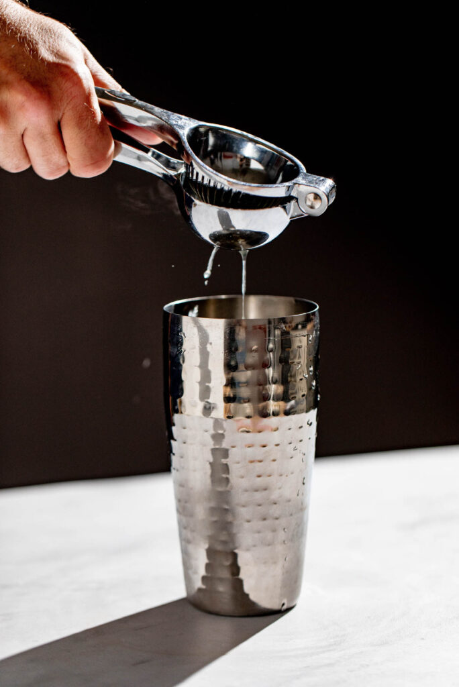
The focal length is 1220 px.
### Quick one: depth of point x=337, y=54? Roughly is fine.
912 millimeters

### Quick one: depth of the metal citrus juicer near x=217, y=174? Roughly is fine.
648 millimeters

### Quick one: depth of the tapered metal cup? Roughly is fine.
666 millimeters

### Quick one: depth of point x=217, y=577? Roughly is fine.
686 millimeters

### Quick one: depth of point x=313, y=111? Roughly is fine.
918 millimeters

